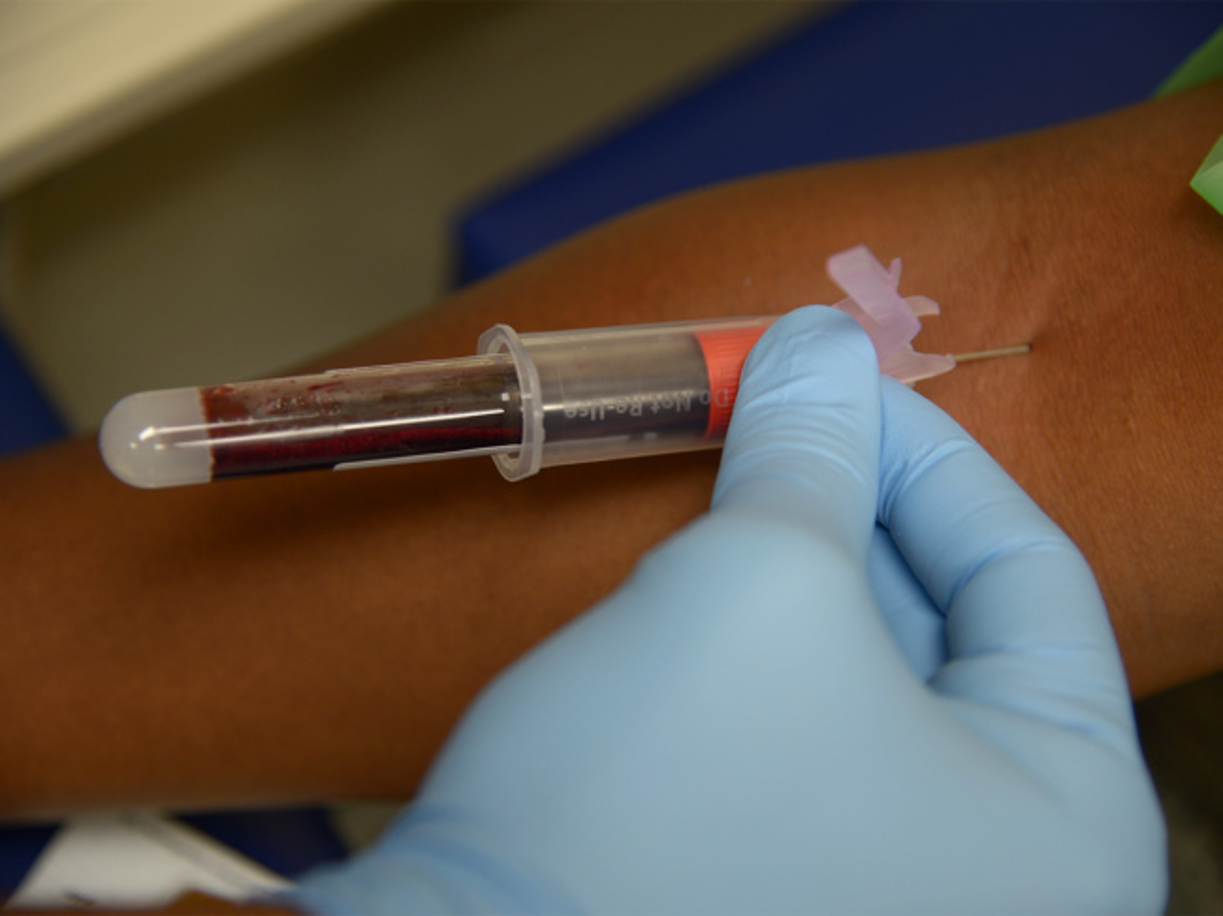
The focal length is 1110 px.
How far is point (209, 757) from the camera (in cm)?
18.2
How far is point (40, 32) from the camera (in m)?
0.167
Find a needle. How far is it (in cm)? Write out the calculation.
Pixel: (992, 354)
Endpoints: (952, 358), (1030, 348)
Size in the image = √((1030 − 952)² + (358 − 348)²) = 79 px
Real size ≈ 1.1 cm
Depth = focal length × real size / size in the image = 1110 × 1.1 / 79 = 15.5 cm
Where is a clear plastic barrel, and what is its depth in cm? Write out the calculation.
Pixel: (623, 390)
Endpoints: (525, 405), (740, 367)
Size in the image = √((740 − 525)² + (405 − 367)²) = 218 px
Real size ≈ 2.9 cm
Depth = focal length × real size / size in the image = 1110 × 2.9 / 218 = 14.8 cm
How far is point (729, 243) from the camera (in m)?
0.178
